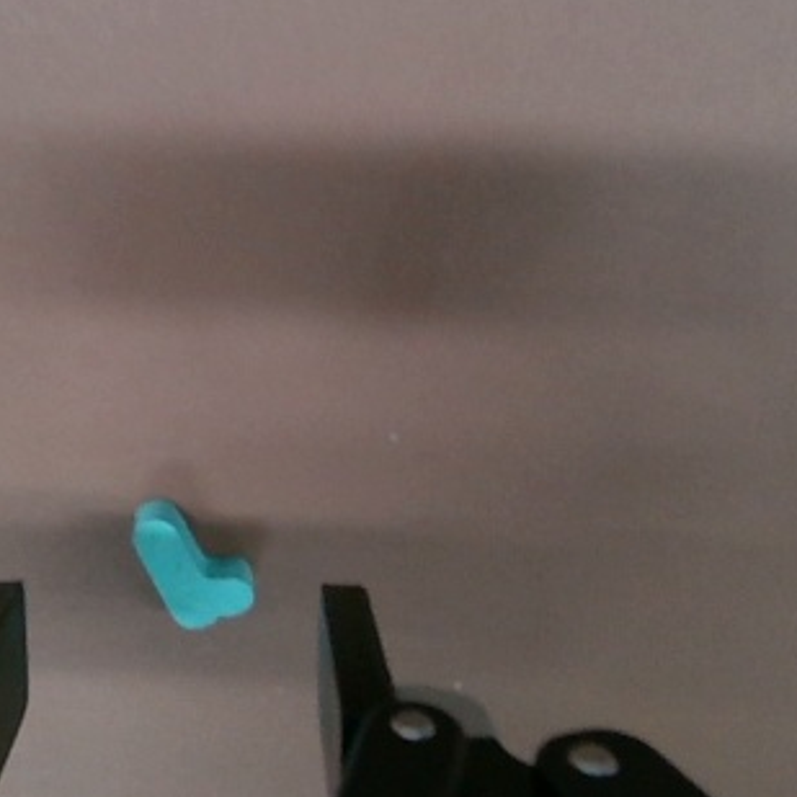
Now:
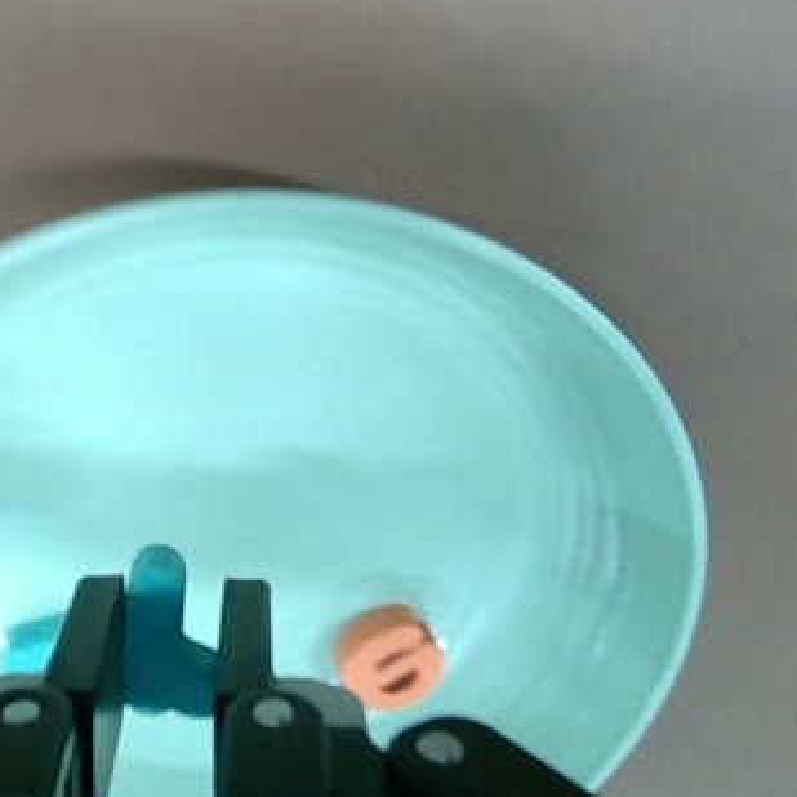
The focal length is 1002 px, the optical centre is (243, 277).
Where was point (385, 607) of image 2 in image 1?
out of view
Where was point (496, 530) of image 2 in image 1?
out of view
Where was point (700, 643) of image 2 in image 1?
out of view
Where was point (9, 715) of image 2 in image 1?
on the gripper
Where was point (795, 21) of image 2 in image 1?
out of view
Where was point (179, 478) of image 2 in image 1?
out of view
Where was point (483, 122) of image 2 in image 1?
out of view
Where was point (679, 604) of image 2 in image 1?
out of view
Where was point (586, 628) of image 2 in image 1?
out of view
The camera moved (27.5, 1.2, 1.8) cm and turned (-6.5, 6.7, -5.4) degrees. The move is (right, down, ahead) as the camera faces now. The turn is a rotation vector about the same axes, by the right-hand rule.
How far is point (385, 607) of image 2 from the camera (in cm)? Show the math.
Same point in image 1: out of view, so can't triangulate
Depth by eye ≈ 23.4 cm
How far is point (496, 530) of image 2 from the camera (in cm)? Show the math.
Same point in image 1: out of view, so can't triangulate
Depth by eye ≈ 22.8 cm
